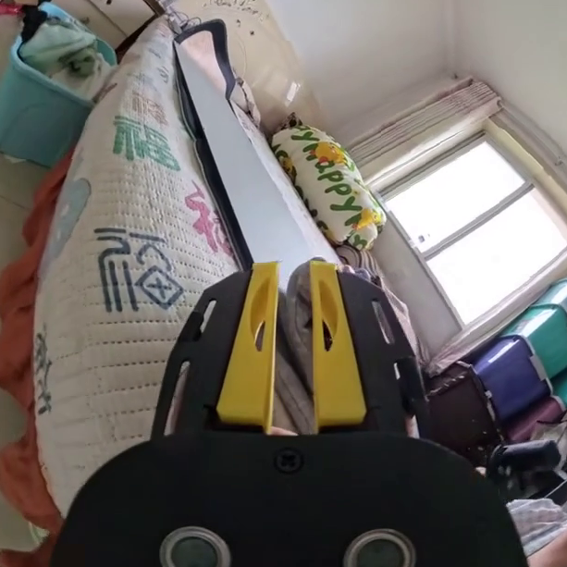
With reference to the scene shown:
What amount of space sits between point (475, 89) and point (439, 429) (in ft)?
10.06

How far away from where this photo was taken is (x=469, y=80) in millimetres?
1756

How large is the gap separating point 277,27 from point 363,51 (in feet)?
2.99

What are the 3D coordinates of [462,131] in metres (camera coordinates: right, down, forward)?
(1.767, -1.463, 1.902)

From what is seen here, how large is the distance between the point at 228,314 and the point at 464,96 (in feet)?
10.26

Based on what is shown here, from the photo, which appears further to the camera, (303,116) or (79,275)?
(303,116)

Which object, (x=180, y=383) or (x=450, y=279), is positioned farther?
(x=450, y=279)

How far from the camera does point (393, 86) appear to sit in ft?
6.95

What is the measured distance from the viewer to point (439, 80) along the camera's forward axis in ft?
6.63

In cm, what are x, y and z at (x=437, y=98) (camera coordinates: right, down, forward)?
(157.7, -186.9, 193.7)

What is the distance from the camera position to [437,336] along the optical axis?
5.684ft

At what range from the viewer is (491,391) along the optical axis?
41.88 inches

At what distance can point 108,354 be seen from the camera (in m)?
0.13

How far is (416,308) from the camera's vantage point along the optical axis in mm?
1854

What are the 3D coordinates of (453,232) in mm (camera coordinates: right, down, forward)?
(1528, -429, 1996)

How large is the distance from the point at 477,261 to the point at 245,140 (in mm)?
2119

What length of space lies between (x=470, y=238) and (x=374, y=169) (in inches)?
42.60

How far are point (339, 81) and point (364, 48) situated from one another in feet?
1.37

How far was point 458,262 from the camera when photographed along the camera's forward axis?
1946 millimetres

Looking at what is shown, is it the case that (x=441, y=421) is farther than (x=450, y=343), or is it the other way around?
(x=450, y=343)

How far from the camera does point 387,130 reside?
211.7 centimetres

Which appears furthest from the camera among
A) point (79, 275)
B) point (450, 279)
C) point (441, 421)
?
point (450, 279)

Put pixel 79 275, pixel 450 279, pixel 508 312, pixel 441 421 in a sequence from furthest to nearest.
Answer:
1. pixel 450 279
2. pixel 508 312
3. pixel 441 421
4. pixel 79 275
